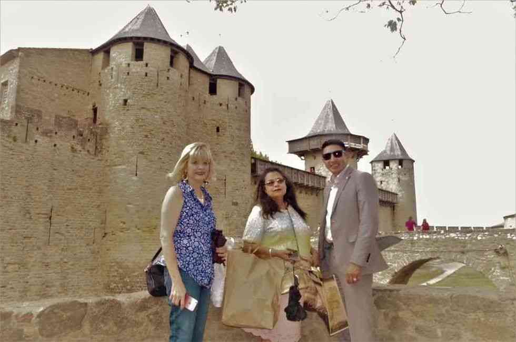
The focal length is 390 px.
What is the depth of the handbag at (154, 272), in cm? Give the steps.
Edges: (160, 247), (162, 296)
Actual span ≈ 29.7 cm
Span in pixels = √((162 - 160)² + (296 - 247)²) = 49 px
Depth = focal length × actual span / span in pixels = 390 × 29.7 / 49 = 236.4 cm
